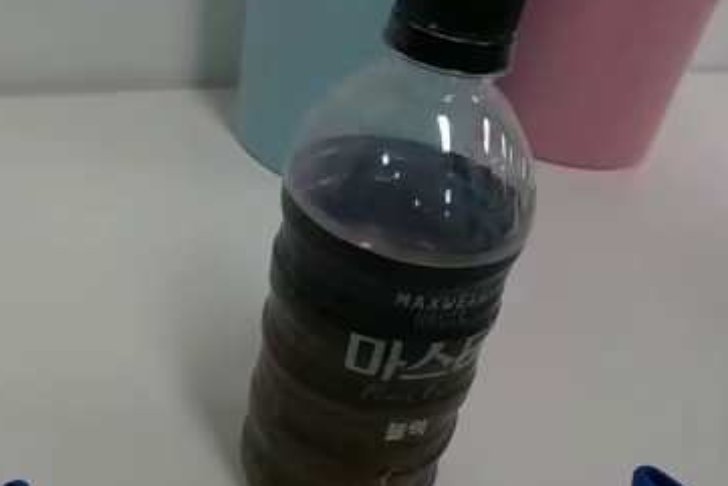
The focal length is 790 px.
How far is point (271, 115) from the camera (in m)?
0.447
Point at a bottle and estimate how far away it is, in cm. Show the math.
Location: (402, 218)
Opposite edges: (282, 211), (507, 276)
Apparent size = √((507 - 282)² + (276 - 211)²) = 234 px
Real size ≈ 6.2 cm
Distance = focal length · real size / apparent size = 790 · 6.2 / 234 = 20.9 cm
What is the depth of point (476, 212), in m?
0.193
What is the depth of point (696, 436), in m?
0.332
